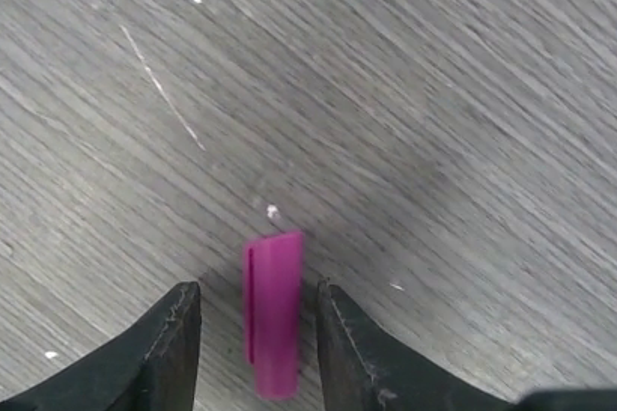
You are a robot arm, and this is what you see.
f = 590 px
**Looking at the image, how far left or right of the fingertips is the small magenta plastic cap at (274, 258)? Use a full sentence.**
The off-center distance of the small magenta plastic cap at (274, 258) from the gripper centerline is 0.005 m right.

